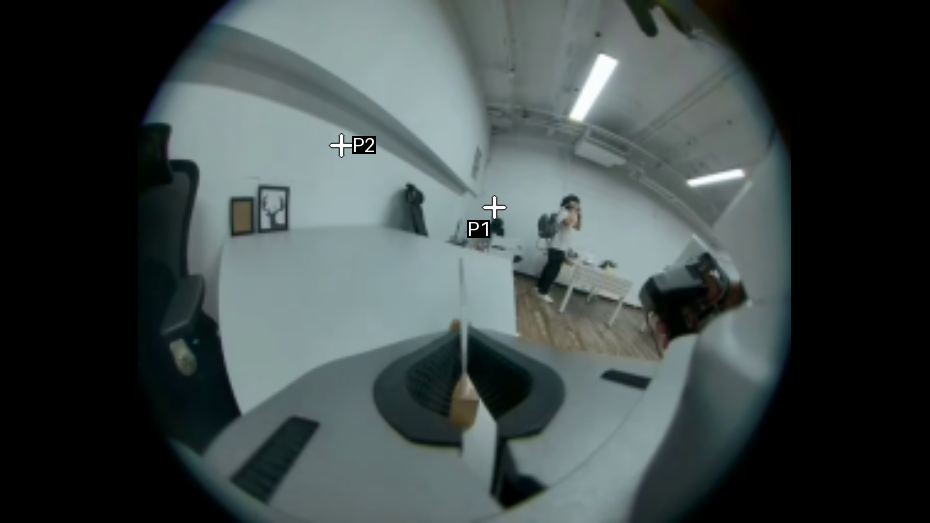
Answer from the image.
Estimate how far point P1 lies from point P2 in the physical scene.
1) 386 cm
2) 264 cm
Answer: 2
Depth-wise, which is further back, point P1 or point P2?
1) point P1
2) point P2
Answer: 1
